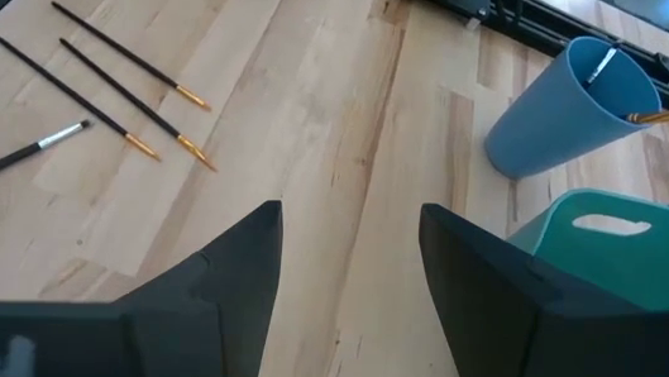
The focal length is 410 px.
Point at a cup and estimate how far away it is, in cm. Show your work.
Pixel: (563, 119)
Edges: (531, 83), (600, 147)
Apparent size = sqrt((600 - 531)**2 + (147 - 83)**2) = 94 px
Actual size ~ 7.2 cm
Depth = focal length * actual size / apparent size = 410 * 7.2 / 94 = 31.4 cm
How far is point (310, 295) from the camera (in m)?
0.29
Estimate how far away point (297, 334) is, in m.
0.28
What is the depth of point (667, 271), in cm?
30.2
